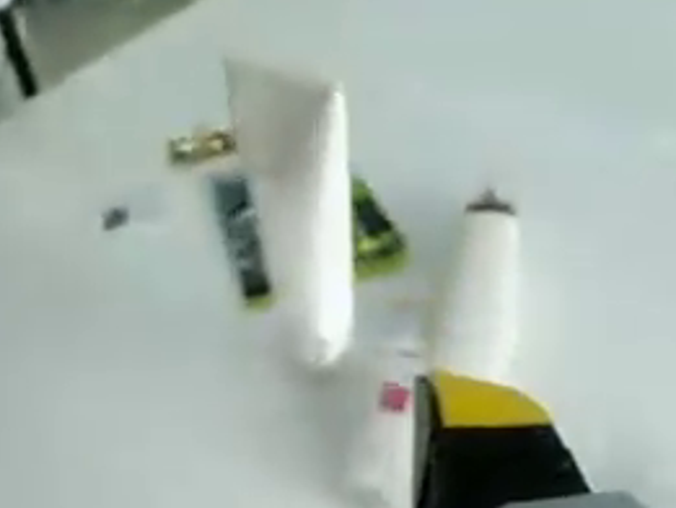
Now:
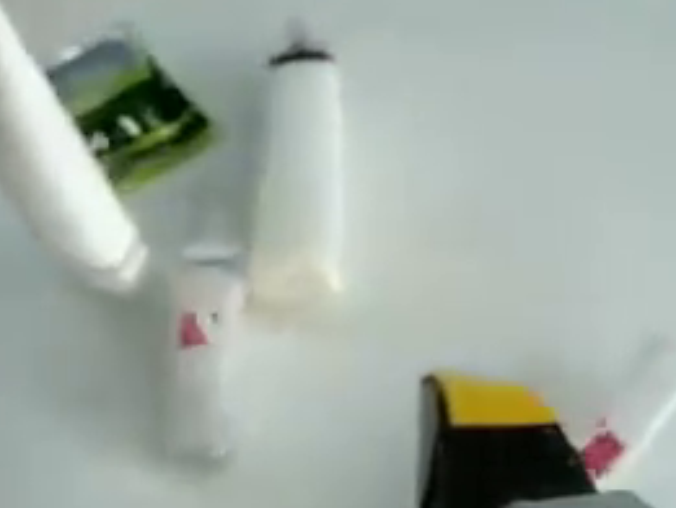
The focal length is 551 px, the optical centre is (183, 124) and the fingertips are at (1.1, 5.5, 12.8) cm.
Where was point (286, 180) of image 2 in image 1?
[469, 304]
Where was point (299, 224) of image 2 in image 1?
[480, 337]
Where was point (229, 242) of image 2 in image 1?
[419, 342]
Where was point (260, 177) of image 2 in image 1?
[448, 298]
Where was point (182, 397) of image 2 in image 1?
[371, 454]
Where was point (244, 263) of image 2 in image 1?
[429, 360]
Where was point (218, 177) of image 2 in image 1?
[412, 291]
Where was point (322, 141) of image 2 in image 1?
[501, 279]
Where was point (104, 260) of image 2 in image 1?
[332, 341]
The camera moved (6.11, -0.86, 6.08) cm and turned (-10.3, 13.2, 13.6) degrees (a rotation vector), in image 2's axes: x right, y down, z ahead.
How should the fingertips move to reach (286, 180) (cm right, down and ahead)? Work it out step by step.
Match in image 1: (469, 304)
Lens distortion: too large to triangulate
Estimated depth: about 22.9 cm
Right of the camera = (x - centre x) * depth / focal length = (286 - 183) * 22.9 / 551 = 4.3 cm
Down from the camera = (y - centre y) * depth / focal length = (180 - 124) * 22.9 / 551 = 2.3 cm
From the fingertips = (right, down, depth) - fingertips = (4.3, 2.3, 22.9) - (1.1, 5.5, 12.8) = (3.2, -3.2, 10.1) cm
Between the fingers? no
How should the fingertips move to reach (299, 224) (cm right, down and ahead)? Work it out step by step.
Match in image 1: (480, 337)
Lens distortion: too large to triangulate
Estimated depth: about 21.2 cm
Right of the camera: about 4.6 cm
Down from the camera: about 4.0 cm
From the fingertips = (right, down, depth) - fingertips = (4.6, 4.0, 21.2) - (1.1, 5.5, 12.8) = (3.5, -1.5, 8.4) cm
Between the fingers? no
